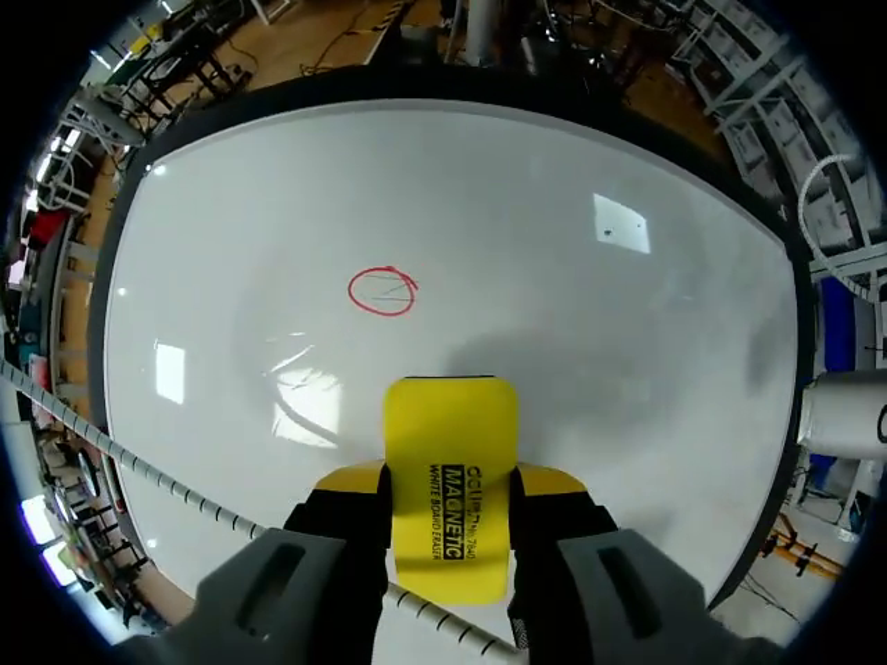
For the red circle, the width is 1.1 in.
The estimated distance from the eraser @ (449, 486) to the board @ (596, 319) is 5.3 in.
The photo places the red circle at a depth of 6.5 in.
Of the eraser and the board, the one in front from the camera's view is the eraser.
